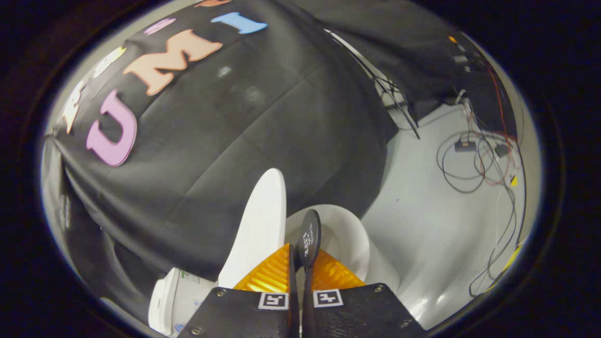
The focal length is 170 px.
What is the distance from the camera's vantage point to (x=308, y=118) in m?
0.640

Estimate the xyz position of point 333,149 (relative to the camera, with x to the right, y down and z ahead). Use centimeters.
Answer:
(13.4, -9.4, 68.7)

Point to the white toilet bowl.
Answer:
(349, 242)

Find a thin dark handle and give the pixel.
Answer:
[307,242]

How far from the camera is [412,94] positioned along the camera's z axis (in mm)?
841

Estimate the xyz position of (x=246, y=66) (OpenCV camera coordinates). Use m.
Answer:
(-0.205, -0.470, 0.534)

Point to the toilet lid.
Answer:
(260, 226)

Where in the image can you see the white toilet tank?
(174,304)

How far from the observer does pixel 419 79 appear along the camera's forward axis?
728mm

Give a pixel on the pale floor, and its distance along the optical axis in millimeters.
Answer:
[427,237], 409 millimeters

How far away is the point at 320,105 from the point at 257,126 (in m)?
0.266

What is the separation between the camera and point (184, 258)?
0.506 m

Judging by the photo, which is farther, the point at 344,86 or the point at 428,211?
the point at 344,86

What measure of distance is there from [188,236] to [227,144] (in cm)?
46.4

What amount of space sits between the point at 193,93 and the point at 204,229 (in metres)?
0.608

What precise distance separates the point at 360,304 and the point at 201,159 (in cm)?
63.7

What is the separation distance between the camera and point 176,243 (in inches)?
20.11

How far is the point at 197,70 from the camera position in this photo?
1.529 feet

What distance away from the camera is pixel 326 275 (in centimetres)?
8.3

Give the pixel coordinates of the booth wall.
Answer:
(249, 143)

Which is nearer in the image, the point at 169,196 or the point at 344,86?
the point at 169,196

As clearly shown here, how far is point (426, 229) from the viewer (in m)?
0.437

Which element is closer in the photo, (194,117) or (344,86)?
(194,117)
